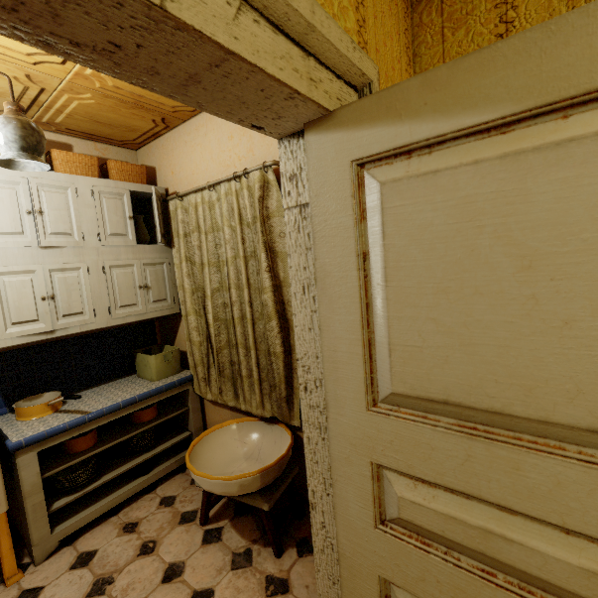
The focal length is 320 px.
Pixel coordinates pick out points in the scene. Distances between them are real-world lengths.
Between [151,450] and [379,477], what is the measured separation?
2349mm

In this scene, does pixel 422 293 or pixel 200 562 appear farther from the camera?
pixel 200 562

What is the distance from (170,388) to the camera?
2629mm

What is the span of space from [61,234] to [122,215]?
1.48 feet

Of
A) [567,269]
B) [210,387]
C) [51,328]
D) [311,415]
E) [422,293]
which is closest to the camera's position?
[567,269]

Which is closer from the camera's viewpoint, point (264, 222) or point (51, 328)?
point (264, 222)

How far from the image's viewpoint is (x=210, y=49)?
56 cm

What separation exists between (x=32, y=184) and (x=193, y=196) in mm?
999

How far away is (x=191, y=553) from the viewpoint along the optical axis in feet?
6.49

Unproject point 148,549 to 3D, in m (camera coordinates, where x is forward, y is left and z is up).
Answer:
(2.03, 0.95, -1.58)

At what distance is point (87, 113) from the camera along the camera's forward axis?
7.44 ft

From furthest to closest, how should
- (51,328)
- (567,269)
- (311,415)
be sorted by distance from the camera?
1. (51,328)
2. (311,415)
3. (567,269)

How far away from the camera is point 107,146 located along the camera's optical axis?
2.83m

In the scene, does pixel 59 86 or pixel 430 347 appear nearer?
pixel 430 347

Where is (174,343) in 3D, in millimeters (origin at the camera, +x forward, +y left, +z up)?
(3117, 1231, -434)

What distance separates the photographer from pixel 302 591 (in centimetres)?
171

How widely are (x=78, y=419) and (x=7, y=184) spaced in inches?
61.6

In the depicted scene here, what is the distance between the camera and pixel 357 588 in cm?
104

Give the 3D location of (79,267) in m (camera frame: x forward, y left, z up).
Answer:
(2.25, 1.57, 0.23)

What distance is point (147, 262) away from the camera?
8.67ft

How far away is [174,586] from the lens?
179cm

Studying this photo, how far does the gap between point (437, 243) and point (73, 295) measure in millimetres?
2421

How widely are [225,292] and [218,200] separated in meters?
0.68
